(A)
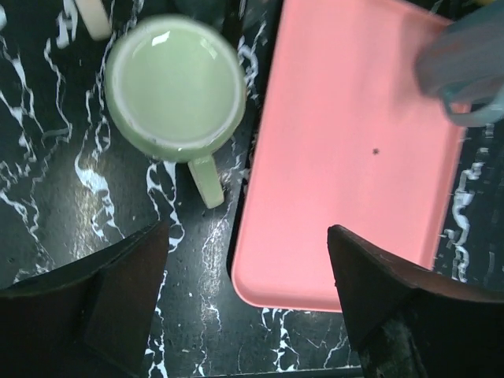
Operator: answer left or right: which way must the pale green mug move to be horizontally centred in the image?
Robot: right
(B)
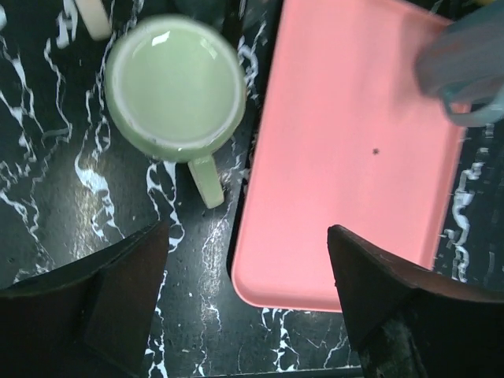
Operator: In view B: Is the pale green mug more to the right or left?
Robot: left
